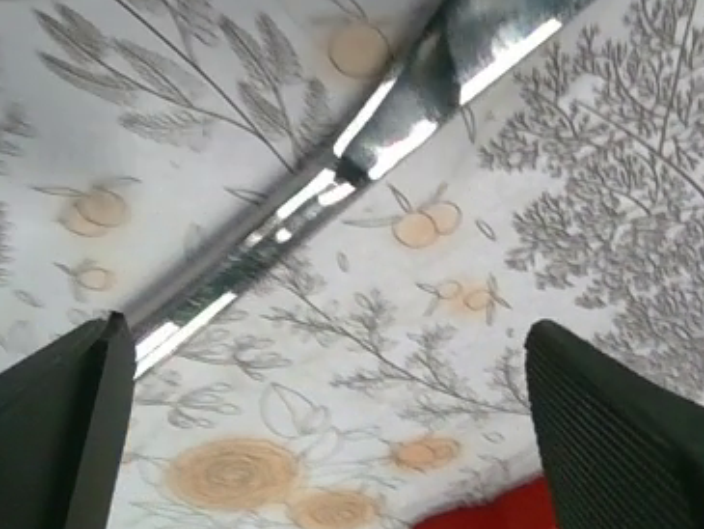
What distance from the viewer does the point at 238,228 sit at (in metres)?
0.173

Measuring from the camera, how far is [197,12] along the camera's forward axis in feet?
0.449

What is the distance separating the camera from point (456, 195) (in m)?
0.176

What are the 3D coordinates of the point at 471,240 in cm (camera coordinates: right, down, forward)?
(2.7, -0.6, 18.6)

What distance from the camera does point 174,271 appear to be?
18.0 cm

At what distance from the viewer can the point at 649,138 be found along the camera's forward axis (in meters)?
0.172

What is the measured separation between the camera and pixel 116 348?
0.139 m

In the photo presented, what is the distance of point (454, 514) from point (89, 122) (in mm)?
184

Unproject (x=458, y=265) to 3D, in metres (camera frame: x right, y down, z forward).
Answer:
(0.024, 0.000, 0.192)

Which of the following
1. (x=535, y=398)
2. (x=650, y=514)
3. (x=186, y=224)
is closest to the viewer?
(x=650, y=514)

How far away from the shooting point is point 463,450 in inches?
9.87

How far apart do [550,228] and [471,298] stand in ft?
0.087

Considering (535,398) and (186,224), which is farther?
(186,224)

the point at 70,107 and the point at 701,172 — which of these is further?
the point at 701,172

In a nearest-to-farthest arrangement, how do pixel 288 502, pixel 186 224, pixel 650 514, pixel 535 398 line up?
1. pixel 650 514
2. pixel 535 398
3. pixel 186 224
4. pixel 288 502

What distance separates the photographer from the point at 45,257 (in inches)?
6.76

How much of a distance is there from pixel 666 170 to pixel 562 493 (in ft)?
0.275

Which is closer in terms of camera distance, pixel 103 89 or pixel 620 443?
pixel 620 443

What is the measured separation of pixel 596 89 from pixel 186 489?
0.162 metres

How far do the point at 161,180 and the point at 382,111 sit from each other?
0.045 m

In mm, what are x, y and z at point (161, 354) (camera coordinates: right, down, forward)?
(-46, 21, 200)

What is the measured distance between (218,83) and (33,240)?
0.175ft

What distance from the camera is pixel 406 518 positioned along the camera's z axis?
0.906 feet
